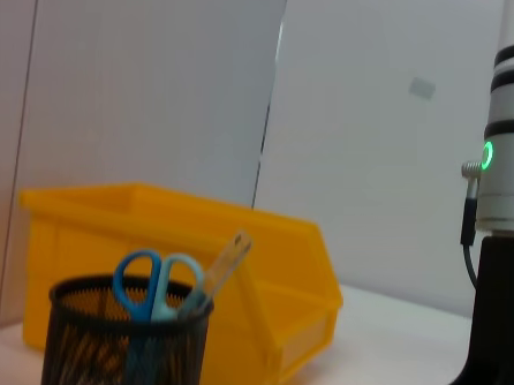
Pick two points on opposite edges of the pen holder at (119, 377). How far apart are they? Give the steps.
Actual span ≈ 7.7 cm
Edge pixels: (43, 362), (198, 379)
Apparent span = √((198 - 43)² + (379 - 362)²) = 156 px
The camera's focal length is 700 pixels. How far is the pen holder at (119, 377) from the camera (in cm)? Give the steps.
Distance from the camera = focal length × actual span / apparent span = 700 × 7.7 / 156 = 34.6 cm
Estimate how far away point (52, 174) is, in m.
0.589
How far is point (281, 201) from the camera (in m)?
0.917
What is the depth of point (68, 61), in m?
0.581
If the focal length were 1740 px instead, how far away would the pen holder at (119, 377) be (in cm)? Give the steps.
Distance from the camera = focal length × actual span / apparent span = 1740 × 7.7 / 156 = 85.9 cm
